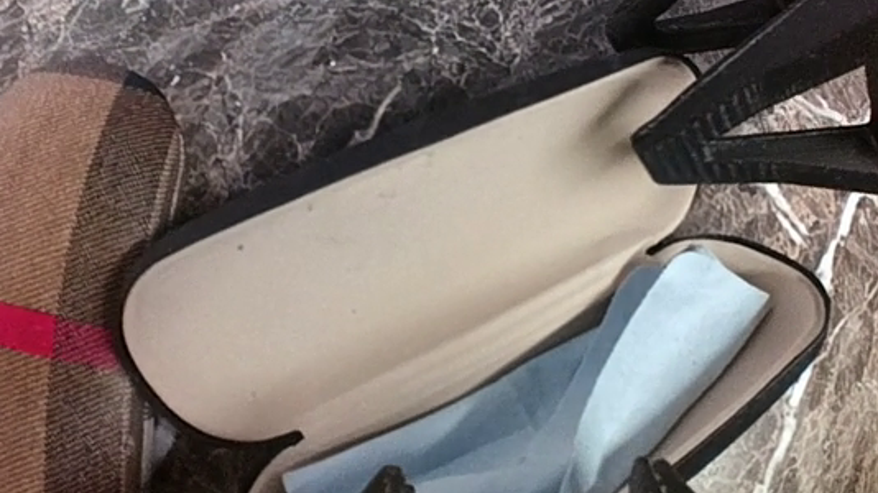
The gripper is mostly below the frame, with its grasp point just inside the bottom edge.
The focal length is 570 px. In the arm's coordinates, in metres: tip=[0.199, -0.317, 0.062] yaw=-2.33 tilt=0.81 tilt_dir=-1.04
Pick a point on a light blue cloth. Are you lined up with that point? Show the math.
Light blue cloth: pixel (517, 459)
Spot straight below the gripper: (490, 469)
Offset right in the image ~ 0.006 m
Offset up in the image ~ 0.002 m
Image right, in the arm's axes = (cos(yaw), sin(yaw)) = (cos(-2.33), sin(-2.33)) = (-0.688, -0.725)
Image up, in the arm's axes = (-sin(yaw), cos(yaw)) = (0.725, -0.688)
Move = offset right * image right + offset up * image up = 0.006 * (-0.688, -0.725) + 0.002 * (0.725, -0.688) = (-0.003, -0.006) m
Goal = tip + move = (0.199, -0.317) + (-0.003, -0.006) = (0.196, -0.323) m
Length of the move = sqrt((-0.003)**2 + (-0.006)**2) = 0.007 m
Lined up (within 0.02 m)? 0.007 < 0.02, so yes
